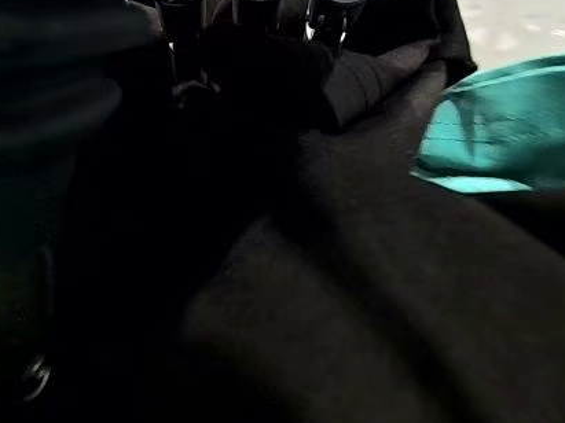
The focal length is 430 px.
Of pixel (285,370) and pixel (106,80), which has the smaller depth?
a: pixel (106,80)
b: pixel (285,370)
a
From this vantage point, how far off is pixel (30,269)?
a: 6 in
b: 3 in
b
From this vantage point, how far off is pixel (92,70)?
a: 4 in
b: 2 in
b
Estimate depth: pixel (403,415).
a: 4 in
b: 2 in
a
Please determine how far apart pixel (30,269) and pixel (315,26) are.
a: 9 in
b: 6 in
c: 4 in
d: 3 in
c
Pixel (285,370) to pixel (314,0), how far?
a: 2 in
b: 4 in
b
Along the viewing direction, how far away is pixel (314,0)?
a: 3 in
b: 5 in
b
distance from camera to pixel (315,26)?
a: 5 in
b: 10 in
a
